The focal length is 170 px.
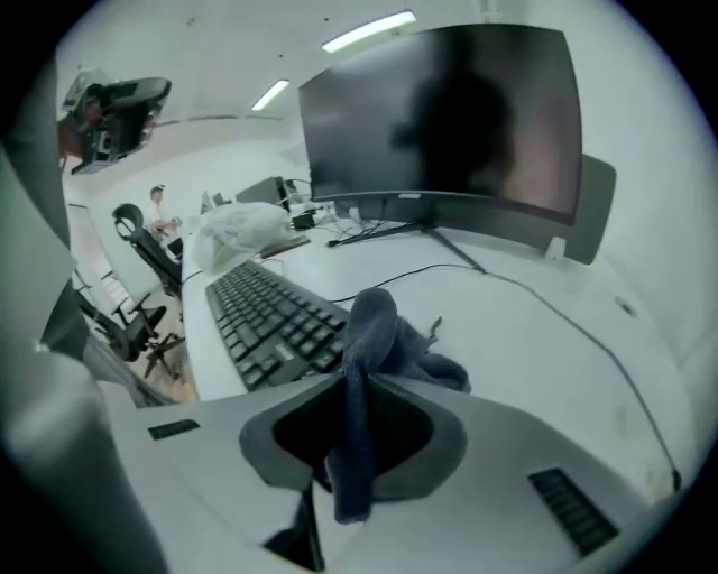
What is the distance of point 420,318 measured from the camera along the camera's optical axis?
0.643 ft

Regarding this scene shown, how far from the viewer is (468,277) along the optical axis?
246 millimetres

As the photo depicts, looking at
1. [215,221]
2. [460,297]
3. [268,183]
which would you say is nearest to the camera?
[460,297]

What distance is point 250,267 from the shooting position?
0.337 metres

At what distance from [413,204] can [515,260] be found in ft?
0.956

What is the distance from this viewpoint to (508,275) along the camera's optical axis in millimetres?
237

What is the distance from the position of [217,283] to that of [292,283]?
0.709 feet

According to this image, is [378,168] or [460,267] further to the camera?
[378,168]

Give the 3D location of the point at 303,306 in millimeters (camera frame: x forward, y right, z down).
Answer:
(204, -69, 21)

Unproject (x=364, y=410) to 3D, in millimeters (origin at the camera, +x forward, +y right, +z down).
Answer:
(90, 3, 74)

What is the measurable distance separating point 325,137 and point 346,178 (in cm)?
12.9

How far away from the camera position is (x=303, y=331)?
17.3 centimetres

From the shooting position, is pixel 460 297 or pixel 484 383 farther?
pixel 460 297

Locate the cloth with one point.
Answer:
(366, 338)

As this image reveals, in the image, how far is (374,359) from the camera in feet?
0.352

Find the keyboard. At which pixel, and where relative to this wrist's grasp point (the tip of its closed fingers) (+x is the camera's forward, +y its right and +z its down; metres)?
(269,318), offset (0.086, -0.102, -0.017)

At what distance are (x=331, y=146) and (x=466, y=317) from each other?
0.474m

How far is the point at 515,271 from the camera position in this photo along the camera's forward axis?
0.242 meters

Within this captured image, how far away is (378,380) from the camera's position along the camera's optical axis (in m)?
0.091
